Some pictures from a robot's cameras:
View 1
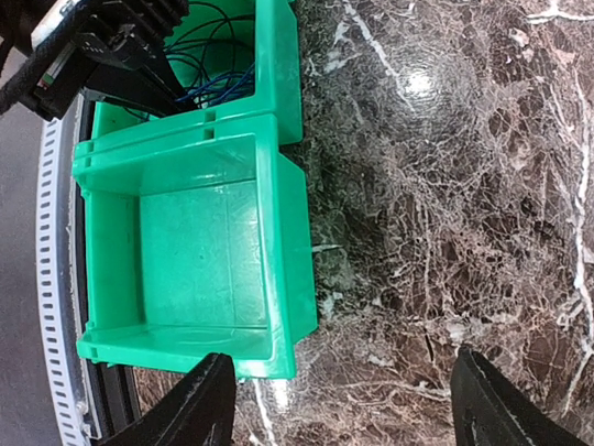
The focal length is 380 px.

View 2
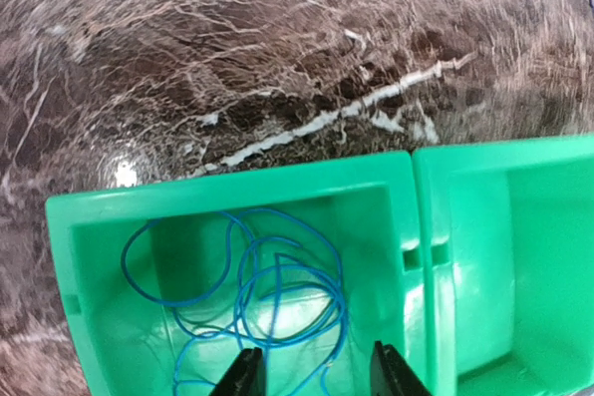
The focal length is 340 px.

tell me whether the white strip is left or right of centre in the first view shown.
left
